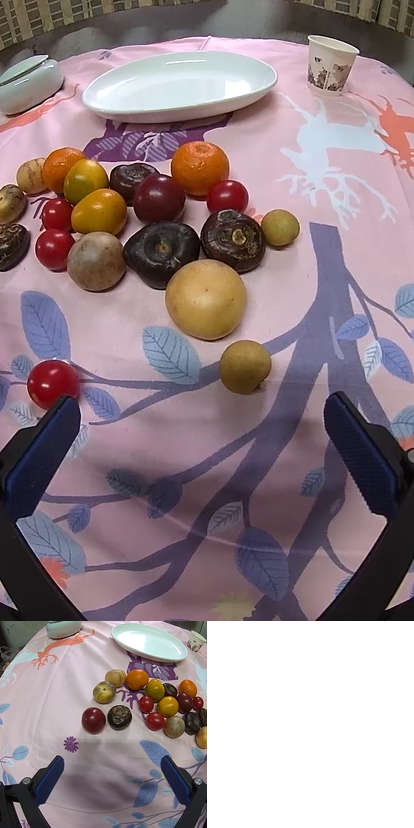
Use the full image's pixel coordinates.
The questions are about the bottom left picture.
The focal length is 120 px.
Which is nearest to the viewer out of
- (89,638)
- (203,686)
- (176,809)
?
(176,809)

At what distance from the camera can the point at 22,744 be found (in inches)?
7.43

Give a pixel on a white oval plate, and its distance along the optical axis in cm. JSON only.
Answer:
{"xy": [148, 642], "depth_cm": 30.5}

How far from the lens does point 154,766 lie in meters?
0.174

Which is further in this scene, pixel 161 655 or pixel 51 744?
pixel 161 655

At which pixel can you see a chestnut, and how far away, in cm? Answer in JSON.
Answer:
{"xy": [119, 717], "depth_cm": 18.7}

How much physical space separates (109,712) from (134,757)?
0.084 metres

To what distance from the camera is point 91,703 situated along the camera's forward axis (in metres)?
0.219

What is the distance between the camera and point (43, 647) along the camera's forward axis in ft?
1.010

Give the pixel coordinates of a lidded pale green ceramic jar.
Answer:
(63, 625)

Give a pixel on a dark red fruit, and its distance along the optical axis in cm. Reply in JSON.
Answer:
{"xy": [93, 720], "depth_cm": 17.3}

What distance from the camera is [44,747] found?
0.187 m

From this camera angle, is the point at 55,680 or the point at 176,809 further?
the point at 55,680

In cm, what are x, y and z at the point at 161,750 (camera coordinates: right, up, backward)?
(9.8, -4.4, -18.4)

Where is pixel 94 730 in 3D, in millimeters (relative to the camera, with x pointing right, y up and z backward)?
(-14, -8, -180)

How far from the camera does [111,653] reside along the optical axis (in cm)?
27.8

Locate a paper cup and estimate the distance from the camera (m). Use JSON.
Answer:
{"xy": [196, 641], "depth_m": 0.250}

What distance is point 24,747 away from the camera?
187 mm

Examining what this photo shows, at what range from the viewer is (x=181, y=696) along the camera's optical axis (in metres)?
0.192

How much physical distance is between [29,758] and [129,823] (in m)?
0.203

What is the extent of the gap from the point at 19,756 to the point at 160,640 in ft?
1.749

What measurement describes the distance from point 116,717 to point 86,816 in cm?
16.8
